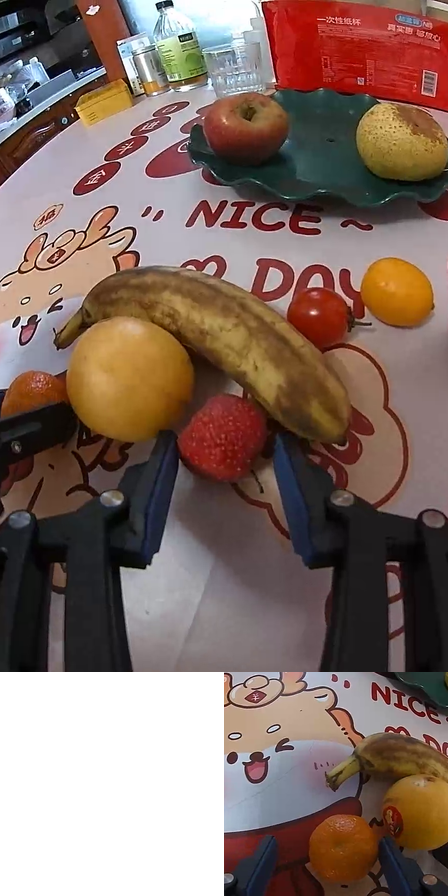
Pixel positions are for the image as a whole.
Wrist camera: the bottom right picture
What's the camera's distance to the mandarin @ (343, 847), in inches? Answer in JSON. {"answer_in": 4.0}
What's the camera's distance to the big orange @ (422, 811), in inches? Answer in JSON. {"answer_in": 4.3}
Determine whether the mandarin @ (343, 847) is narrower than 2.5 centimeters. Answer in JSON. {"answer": false}
